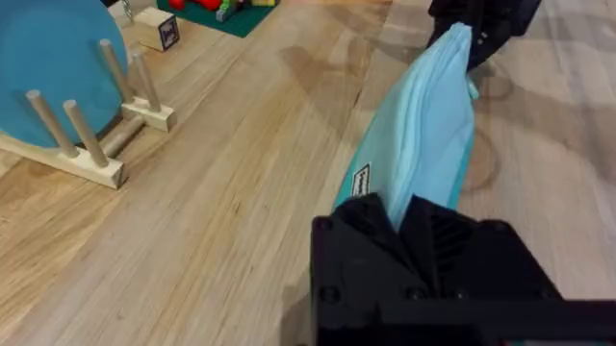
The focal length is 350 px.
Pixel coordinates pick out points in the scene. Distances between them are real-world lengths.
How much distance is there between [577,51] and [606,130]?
15.9 centimetres

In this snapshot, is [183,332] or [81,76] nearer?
[183,332]

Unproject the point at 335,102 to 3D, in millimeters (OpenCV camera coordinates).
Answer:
(30, -74, 350)

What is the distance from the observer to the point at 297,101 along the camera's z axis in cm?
34.5

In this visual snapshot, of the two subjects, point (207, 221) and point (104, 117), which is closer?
point (207, 221)

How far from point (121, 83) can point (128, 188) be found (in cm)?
8.7

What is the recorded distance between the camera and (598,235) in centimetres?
28.1

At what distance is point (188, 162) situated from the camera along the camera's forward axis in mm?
285

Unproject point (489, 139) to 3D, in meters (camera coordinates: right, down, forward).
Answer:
(0.178, -0.036, 0.339)

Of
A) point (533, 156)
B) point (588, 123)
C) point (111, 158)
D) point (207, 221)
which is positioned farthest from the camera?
point (588, 123)

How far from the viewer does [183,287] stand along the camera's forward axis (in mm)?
223

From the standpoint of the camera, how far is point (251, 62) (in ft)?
1.234

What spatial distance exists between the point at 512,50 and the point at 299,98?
0.300 metres

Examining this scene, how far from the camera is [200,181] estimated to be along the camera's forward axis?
0.275m

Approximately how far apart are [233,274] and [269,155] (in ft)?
0.355

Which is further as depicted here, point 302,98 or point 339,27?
point 339,27

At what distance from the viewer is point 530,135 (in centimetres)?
34.8

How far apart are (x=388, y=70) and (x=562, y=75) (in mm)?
221

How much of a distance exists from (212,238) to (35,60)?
0.162 metres

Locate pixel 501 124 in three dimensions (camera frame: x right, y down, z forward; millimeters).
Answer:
(199, -53, 355)

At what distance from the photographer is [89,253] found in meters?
0.231

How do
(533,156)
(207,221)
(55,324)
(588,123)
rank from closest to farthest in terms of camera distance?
(55,324) < (207,221) < (533,156) < (588,123)

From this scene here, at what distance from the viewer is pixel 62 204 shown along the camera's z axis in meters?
0.251
